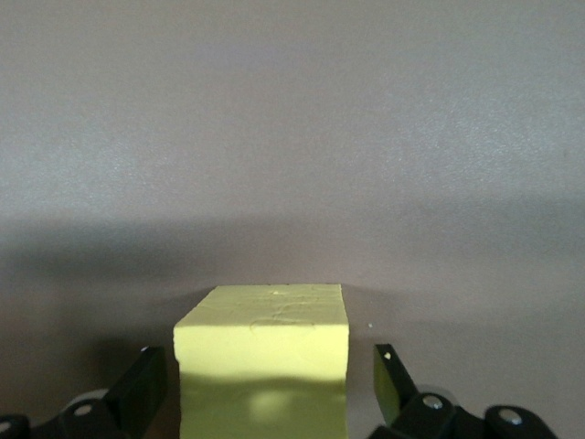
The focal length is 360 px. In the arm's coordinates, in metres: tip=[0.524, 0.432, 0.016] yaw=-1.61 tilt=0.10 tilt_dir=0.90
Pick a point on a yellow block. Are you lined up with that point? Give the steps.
Yellow block: pixel (261, 347)
Spot straight below the gripper: (271, 349)
Error right in the image ≈ 0.003 m
Error up in the image ≈ 0.019 m
Image right, in the arm's axes = (cos(yaw), sin(yaw)) = (cos(-1.61), sin(-1.61)) = (-0.039, -0.999)
Image up, in the arm's axes = (-sin(yaw), cos(yaw)) = (0.999, -0.039)
Move = error right × image right + error up × image up = 0.003 × (-0.039, -0.999) + 0.019 × (0.999, -0.039) = (0.019, -0.004) m
Goal = tip + move = (0.524, 0.432) + (0.019, -0.004) = (0.543, 0.428) m
Length of the move = √(0.019² + (-0.004)²) = 0.019 m
Lined up (within 0.02 m)? 0.019 < 0.02, so yes
